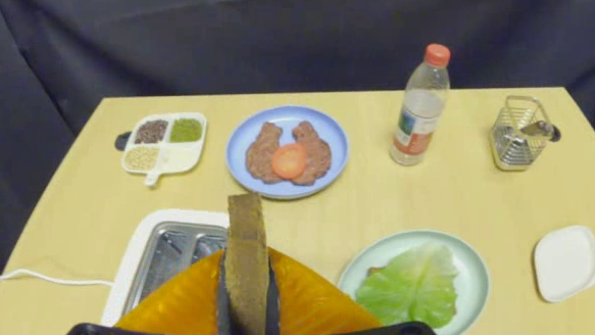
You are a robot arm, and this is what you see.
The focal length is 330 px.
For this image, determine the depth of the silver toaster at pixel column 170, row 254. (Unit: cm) 31.5 cm or so.
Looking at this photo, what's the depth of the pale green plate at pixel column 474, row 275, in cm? Roughly 38.3 cm.
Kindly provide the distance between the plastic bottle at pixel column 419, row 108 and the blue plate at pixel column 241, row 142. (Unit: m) Around 0.309 m.
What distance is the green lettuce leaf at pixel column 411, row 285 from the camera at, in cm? Around 37.5 cm.
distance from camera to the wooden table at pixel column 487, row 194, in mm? I'd estimate 482 mm.
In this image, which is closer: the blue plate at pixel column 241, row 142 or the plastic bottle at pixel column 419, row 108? The closer one is the plastic bottle.
